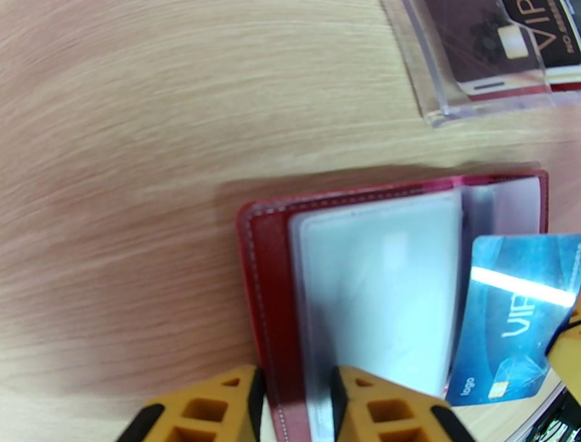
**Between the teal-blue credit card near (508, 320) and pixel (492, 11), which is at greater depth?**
The teal-blue credit card near (508, 320).

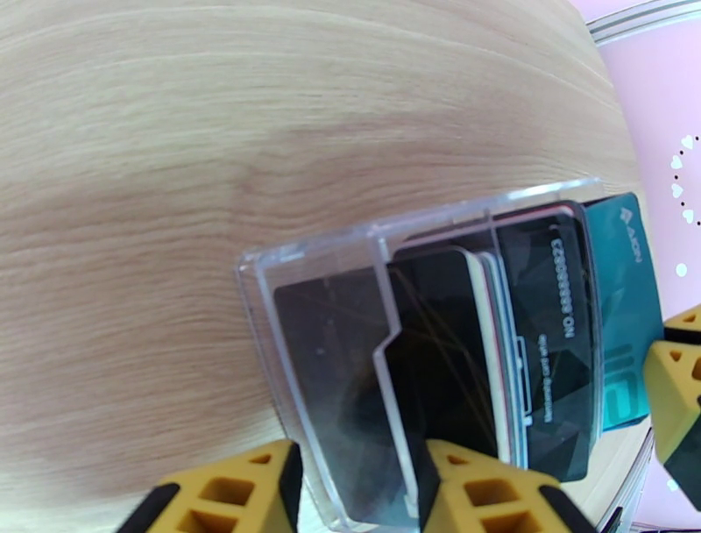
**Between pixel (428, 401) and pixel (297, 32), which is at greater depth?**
Pixel (297, 32).

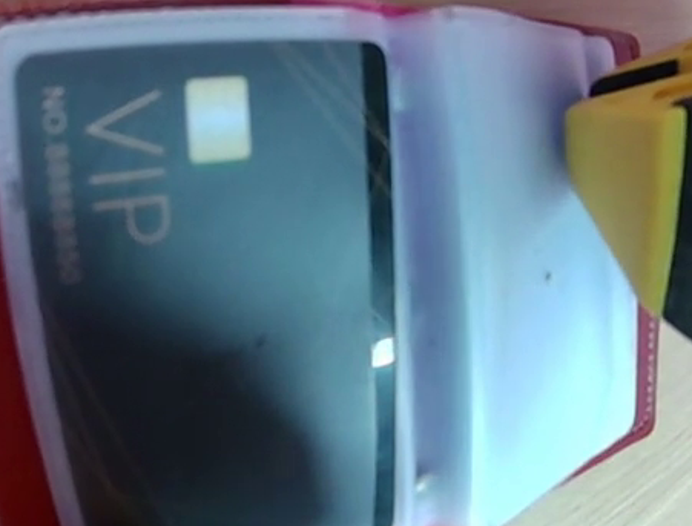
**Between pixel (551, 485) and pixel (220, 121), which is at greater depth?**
Pixel (551, 485).

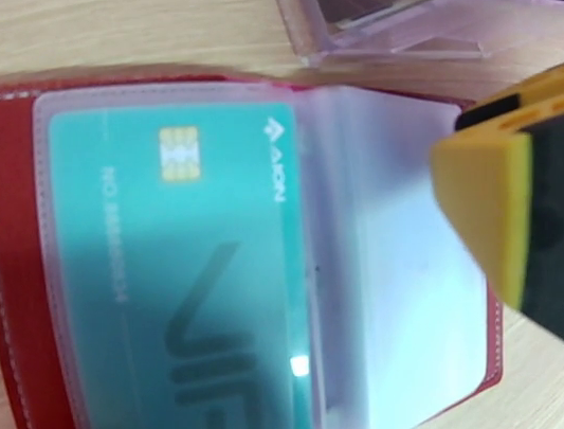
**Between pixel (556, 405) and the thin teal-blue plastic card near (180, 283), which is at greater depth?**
Pixel (556, 405).

